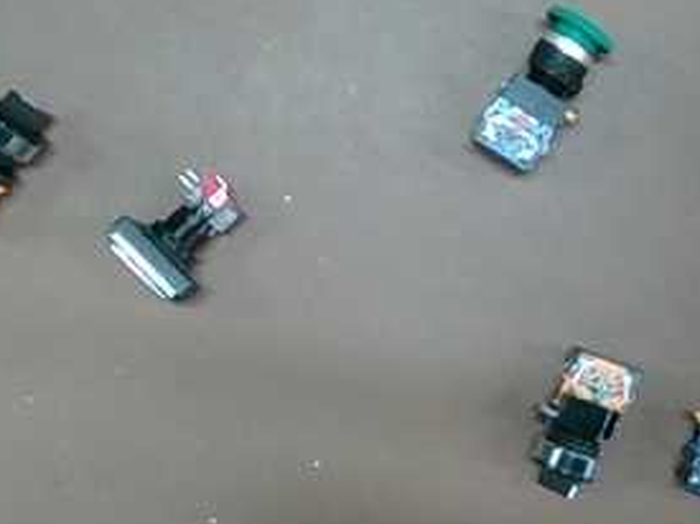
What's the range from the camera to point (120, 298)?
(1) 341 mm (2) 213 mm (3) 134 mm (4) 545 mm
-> 4
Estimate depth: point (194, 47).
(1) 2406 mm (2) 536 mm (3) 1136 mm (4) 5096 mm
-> 2
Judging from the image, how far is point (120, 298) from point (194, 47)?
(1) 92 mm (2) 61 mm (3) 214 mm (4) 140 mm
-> 4
